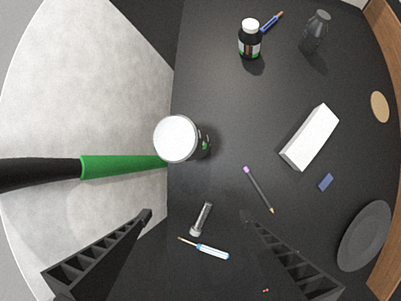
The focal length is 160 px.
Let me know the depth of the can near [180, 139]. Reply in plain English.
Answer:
Roughly 234 mm.
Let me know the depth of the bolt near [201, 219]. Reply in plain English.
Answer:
Roughly 316 mm.
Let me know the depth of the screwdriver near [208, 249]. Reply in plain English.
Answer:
Roughly 316 mm.
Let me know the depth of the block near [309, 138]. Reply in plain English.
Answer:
Roughly 245 mm.
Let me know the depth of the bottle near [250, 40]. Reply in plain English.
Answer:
Roughly 245 mm.
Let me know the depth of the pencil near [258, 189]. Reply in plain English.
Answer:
Roughly 301 mm.
